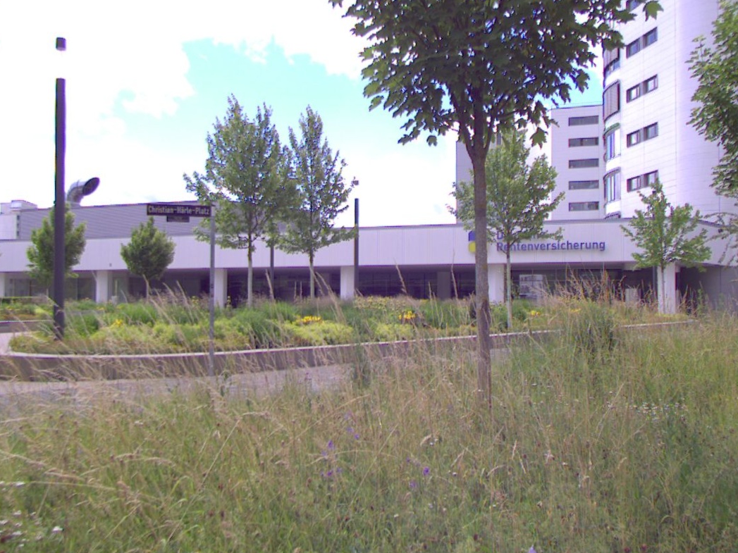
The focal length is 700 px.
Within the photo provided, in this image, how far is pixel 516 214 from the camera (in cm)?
2167

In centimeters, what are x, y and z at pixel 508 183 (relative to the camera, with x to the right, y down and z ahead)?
(419, -268, 2118)

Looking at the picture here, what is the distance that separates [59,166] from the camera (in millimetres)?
13421

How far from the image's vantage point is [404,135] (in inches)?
249

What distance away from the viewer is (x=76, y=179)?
6500cm

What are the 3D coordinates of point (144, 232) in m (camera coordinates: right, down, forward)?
(-13.47, -2.55, 41.52)

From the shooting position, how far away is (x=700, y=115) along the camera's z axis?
41.1ft

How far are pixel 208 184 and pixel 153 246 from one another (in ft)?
72.7

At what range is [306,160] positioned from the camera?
2256cm

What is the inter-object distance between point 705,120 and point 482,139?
8.35 m

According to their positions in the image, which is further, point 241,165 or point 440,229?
point 440,229

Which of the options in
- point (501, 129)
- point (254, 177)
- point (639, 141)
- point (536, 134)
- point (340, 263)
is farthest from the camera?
point (639, 141)

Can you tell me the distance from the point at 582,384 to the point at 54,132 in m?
10.8

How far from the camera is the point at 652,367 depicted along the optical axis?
24.8 ft

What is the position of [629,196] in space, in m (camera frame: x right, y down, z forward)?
(19.43, -5.75, 52.92)

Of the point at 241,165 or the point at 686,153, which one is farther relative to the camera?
the point at 686,153

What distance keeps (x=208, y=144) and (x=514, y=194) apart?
9382 millimetres

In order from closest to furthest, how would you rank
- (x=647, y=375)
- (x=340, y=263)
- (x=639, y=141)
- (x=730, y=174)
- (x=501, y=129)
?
(x=501, y=129) → (x=647, y=375) → (x=730, y=174) → (x=340, y=263) → (x=639, y=141)

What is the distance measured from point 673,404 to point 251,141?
49.9 feet

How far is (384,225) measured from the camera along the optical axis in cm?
4516

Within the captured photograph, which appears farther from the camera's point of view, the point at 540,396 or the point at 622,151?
the point at 622,151

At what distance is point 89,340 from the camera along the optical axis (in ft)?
42.5

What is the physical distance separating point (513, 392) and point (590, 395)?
0.78 meters
